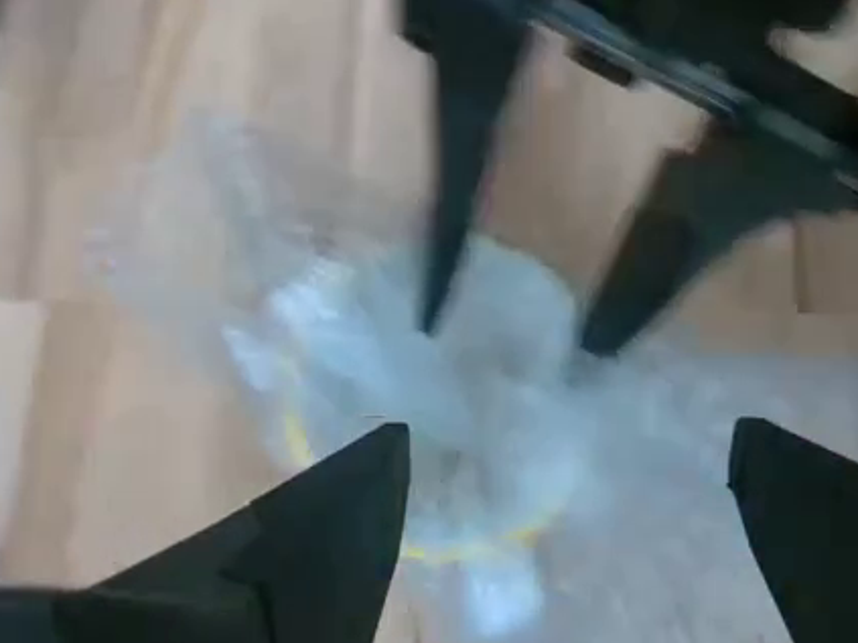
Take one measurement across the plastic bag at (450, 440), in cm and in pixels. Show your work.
Actual size ≈ 14.7 cm
Edge pixels: (401, 570), (522, 253)
Size in the image = sqrt((522 - 401)^2 + (570 - 253)^2) = 339 px
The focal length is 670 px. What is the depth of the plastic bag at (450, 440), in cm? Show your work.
Depth = focal length * actual size / size in the image = 670 * 14.7 / 339 = 29.1 cm
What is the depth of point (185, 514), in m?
0.253
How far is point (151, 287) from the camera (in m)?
0.263
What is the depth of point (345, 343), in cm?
27.9
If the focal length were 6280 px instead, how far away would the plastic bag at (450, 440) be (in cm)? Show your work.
Depth = focal length * actual size / size in the image = 6280 * 14.7 / 339 = 272.3 cm
